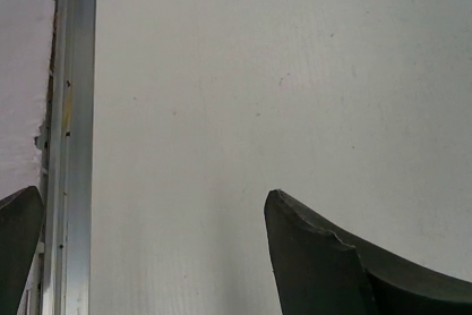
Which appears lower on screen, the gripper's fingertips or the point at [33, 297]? The point at [33, 297]
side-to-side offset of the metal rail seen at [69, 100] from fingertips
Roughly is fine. 3 inches left
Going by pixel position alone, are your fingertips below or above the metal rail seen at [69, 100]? Below
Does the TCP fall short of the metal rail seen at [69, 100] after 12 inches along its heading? No
